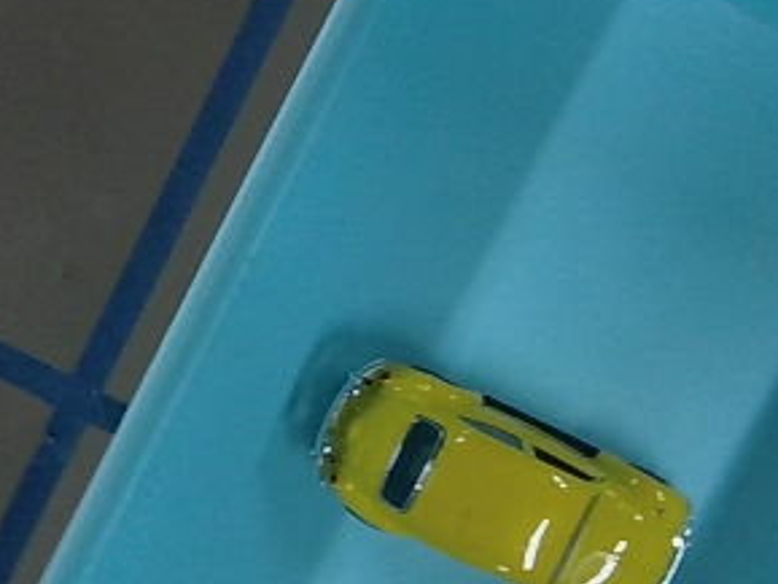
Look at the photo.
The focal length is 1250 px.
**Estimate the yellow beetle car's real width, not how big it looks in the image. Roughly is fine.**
4 cm

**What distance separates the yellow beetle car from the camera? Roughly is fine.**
34 cm

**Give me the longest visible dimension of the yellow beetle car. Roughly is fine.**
11 cm

